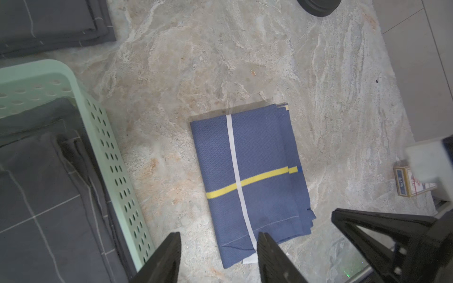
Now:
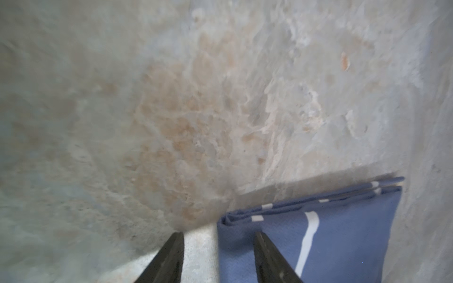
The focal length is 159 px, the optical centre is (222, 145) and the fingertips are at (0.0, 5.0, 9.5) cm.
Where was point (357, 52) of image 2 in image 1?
[257, 69]
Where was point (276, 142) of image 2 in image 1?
[229, 104]
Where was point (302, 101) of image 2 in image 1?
[237, 88]
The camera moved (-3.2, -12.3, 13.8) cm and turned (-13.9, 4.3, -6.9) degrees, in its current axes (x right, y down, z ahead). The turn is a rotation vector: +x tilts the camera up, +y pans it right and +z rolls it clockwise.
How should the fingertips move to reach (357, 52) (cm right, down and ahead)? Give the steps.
In image 1: (257, 69)
Lens distortion: small
Corrected for the turn = (257, 69) rotated by (13.9, -4.3, 6.9) degrees = (262, 21)
Parallax in x = 262 - 357 = -95 px
Pixels from centre = 262 - 222 = 40 px
Depth = (focal length · move right - pixels from centre · move ahead) / parallax = (159 · (-3.2) - 40 · 13.8) / (-95) = (-508.8 - 552) / (-95) = -1060.8 / (-95) = 11.2 cm
Right of the camera ≈ 9.6 cm
Down from the camera ≈ -6.1 cm
Offset = (right, down, depth) - fingertips = (9.6, -6.1, 11.2) - (0.0, 5.0, 9.5) = (9.6, -11.1, 1.7) cm
Is that point where the fingertips would close? no
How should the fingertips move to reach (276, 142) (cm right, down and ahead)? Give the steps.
In image 1: (229, 104)
Lens distortion: small
Corrected for the turn = (229, 104) rotated by (13.9, -4.3, 6.9) degrees = (225, 60)
Parallax in y = 60 - 142 = -82 px
Pixels from centre = 60 - 145 = -85 px
Depth = (focal length · move down - pixels from centre · move ahead) / parallax = (159 · (-12.3) - (-85) · 13.8) / (-82) = (-1955.7 - (-1173)) / (-82) = -782.7 / (-82) = 9.5 cm
Right of the camera = (x - centre x) · depth / focal length = (276 - 222) · 9.5 / 159 = 3.2 cm
Down from the camera = (y - centre y) · depth / focal length = (142 - 145) · 9.5 / 159 = -0.2 cm
Offset = (right, down, depth) - fingertips = (3.2, -0.2, 9.5) - (0.0, 5.0, 9.5) = (3.2, -5.2, 0.0) cm
Is that point where the fingertips would close? no
